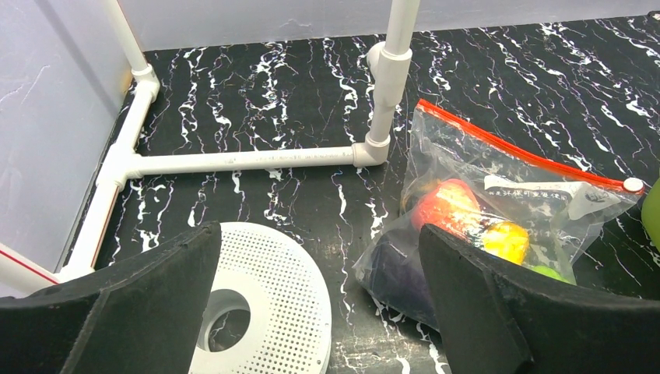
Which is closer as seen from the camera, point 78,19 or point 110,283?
point 110,283

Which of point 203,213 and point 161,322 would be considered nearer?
point 161,322

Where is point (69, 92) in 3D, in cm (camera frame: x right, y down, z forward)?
(-37.8, -14.5, 49.3)

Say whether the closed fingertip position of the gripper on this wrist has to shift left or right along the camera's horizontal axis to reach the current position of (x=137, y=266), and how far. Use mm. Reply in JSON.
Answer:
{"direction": "left", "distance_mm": 49}

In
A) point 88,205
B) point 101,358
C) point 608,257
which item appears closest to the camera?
point 101,358

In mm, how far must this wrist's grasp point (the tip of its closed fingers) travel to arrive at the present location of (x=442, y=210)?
202

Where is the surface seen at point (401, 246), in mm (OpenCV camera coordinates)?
(73, 52, 314)

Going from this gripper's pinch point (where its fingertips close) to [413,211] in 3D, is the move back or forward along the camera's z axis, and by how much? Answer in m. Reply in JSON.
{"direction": "forward", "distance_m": 0.172}

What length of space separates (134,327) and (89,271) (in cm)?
36.4

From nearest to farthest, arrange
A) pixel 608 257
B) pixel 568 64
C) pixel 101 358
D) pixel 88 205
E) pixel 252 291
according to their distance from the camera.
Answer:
pixel 101 358
pixel 252 291
pixel 608 257
pixel 88 205
pixel 568 64

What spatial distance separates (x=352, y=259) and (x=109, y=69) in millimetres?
557

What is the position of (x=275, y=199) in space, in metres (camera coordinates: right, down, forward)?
(-0.065, 0.013, 0.453)

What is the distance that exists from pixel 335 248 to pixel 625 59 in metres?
0.69

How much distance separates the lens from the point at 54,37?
473 millimetres

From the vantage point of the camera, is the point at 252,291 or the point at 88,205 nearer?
the point at 252,291

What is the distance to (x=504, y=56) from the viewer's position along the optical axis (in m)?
0.65

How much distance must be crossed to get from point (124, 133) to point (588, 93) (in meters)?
0.77

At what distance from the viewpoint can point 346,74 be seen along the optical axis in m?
0.62

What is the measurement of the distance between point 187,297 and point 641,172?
61.7 cm

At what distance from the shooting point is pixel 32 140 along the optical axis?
417mm

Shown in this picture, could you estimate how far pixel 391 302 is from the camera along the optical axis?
332 millimetres

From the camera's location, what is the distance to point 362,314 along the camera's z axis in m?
0.36

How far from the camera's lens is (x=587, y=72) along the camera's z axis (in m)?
0.62

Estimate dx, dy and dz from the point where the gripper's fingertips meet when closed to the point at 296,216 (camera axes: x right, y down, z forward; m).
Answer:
(-0.034, 0.016, 0.287)

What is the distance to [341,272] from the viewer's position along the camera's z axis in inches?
15.35

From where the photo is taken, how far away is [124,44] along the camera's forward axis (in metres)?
0.51

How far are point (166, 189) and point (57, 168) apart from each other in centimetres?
14.9
